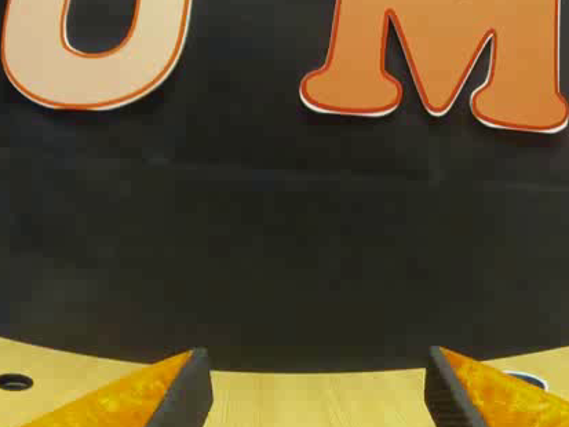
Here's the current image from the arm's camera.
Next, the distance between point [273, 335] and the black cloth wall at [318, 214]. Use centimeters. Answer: 18.6
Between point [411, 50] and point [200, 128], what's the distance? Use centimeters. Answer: 26.9
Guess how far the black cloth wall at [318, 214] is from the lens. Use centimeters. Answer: 51.3
